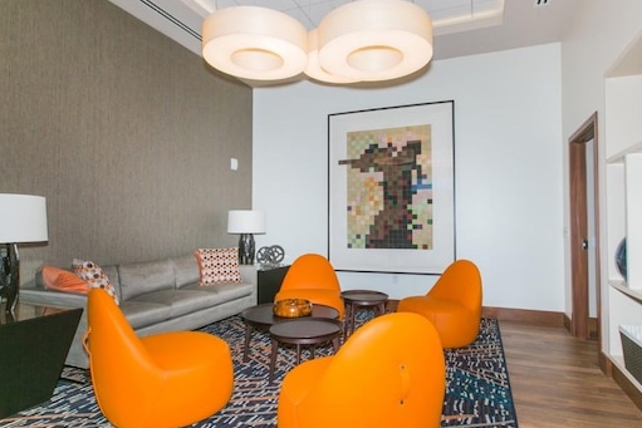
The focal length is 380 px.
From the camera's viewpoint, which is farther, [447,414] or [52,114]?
[52,114]

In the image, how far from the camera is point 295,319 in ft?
9.72

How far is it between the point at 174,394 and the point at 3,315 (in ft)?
4.32

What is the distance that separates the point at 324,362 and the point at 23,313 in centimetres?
200

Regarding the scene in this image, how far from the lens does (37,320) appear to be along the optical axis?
7.92 ft

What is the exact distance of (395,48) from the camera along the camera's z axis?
2.49 m

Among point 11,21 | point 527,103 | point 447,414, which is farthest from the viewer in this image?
point 527,103

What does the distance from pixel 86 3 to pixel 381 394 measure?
13.9 ft

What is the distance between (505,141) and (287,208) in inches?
125

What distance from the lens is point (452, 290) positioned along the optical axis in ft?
12.0

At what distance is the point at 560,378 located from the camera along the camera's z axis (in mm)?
2772

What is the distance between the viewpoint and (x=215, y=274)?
4505mm

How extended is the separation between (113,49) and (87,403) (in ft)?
10.8

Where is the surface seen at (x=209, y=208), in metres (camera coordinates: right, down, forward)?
(-1.50, -0.07, 5.23)

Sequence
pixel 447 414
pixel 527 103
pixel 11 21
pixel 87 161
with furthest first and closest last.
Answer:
pixel 527 103
pixel 87 161
pixel 11 21
pixel 447 414

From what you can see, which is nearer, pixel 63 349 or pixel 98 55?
pixel 63 349

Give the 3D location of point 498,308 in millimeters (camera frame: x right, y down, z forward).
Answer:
(2163, 1145, 4499)

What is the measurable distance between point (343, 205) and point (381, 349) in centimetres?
391

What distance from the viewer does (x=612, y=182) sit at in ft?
9.29

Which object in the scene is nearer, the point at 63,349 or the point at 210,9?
the point at 63,349

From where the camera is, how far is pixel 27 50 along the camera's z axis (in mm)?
3219

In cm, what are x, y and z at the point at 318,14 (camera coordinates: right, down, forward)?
(-2, -221, 419)

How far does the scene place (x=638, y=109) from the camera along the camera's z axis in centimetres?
272
